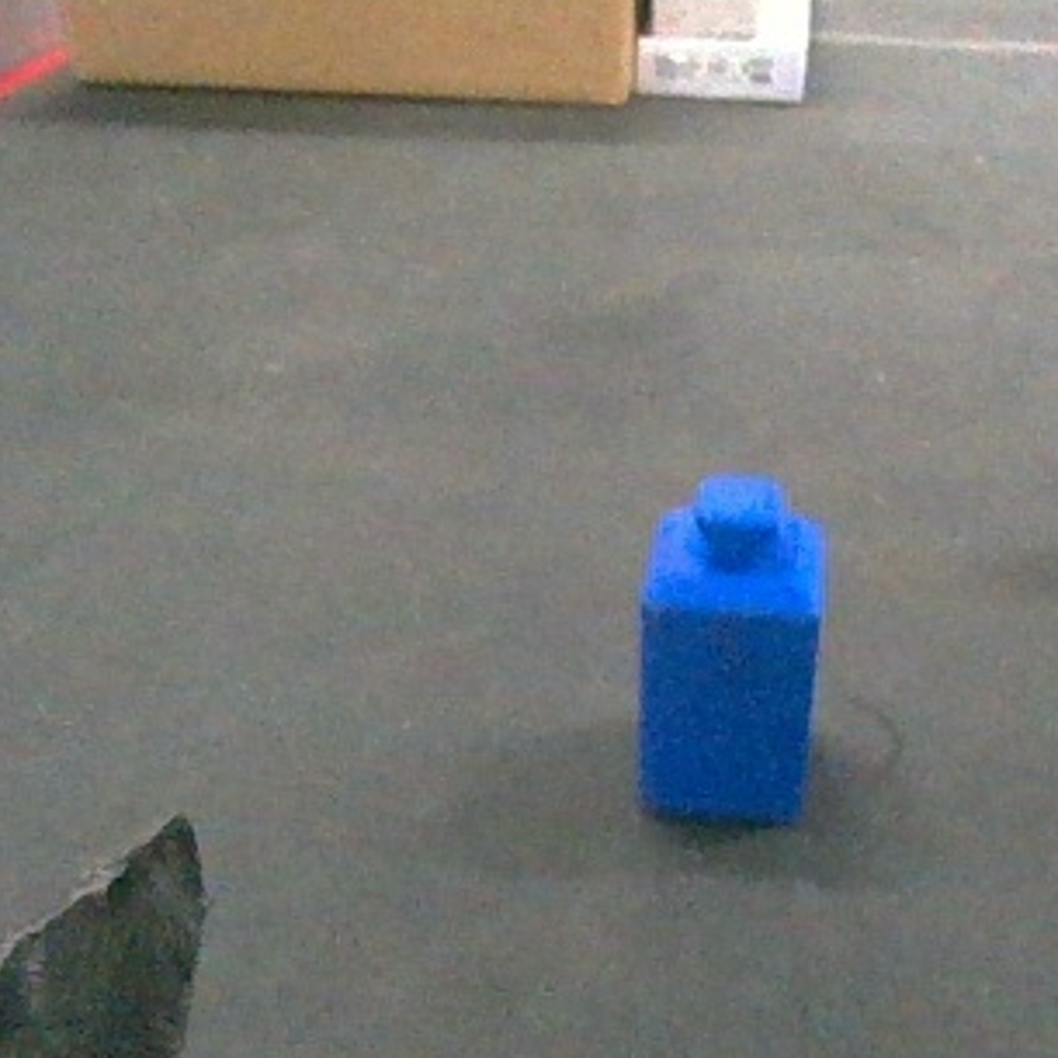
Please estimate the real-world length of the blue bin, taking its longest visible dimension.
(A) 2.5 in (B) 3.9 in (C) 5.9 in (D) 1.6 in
B

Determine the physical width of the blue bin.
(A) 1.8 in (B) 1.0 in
A

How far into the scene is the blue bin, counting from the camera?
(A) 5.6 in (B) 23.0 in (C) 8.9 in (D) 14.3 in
D

